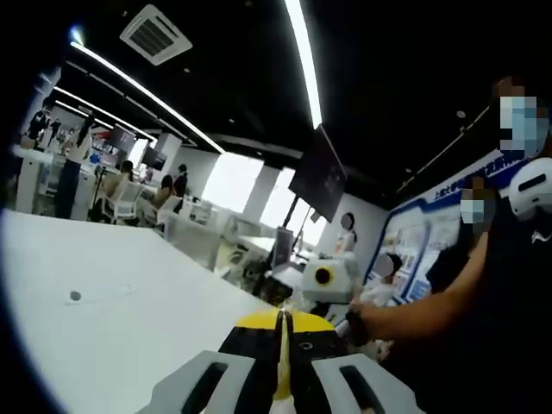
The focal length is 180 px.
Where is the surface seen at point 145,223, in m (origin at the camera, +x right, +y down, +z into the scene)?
(-2.392, -0.023, 2.443)

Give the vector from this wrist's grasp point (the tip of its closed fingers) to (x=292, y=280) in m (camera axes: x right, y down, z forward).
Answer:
(0.041, 0.244, 0.813)

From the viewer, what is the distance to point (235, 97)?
2.66 metres

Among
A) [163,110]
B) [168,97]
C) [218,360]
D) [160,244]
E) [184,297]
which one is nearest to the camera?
[218,360]

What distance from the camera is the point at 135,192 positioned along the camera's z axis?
1998 mm

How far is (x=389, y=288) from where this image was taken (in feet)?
5.06

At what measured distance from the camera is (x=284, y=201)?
505.2cm

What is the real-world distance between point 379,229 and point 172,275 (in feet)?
15.86

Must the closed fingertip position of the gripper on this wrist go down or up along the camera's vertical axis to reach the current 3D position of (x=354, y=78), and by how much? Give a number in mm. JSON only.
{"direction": "up", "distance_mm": 1761}

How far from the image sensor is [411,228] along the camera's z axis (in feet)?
8.65

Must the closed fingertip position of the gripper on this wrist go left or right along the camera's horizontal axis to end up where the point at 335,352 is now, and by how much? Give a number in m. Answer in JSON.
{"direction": "right", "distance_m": 0.023}

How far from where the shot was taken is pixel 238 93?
2.54 m

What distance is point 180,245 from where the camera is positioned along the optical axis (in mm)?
1020

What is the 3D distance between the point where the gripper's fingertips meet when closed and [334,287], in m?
0.14

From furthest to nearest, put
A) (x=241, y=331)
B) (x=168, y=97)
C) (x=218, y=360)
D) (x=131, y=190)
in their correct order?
(x=168, y=97) > (x=131, y=190) > (x=241, y=331) > (x=218, y=360)

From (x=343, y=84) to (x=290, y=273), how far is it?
223.1 centimetres

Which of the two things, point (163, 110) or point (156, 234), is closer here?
point (156, 234)

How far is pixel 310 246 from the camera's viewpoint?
4.64 metres

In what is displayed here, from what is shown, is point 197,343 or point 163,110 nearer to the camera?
point 197,343

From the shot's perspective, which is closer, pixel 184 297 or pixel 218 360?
pixel 218 360

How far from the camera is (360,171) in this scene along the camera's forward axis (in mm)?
3855

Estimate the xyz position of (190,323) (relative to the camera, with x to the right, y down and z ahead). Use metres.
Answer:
(-0.276, 0.285, 0.420)

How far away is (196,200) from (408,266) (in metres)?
4.73

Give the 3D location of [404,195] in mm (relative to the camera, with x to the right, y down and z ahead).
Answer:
(2656, -667, 3441)

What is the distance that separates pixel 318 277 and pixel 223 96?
145.25 inches

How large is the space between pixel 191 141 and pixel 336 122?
4.86 meters

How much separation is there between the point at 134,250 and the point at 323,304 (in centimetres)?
82.9
